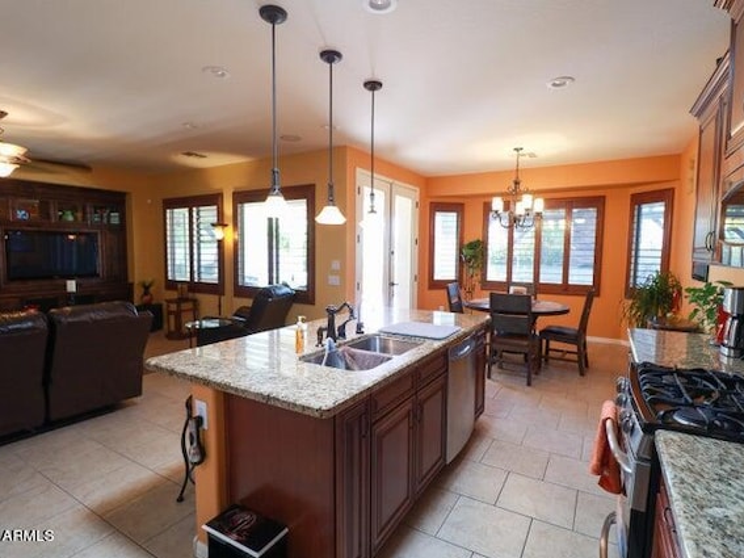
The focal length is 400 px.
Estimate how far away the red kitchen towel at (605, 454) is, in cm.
164.1
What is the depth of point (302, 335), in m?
2.322
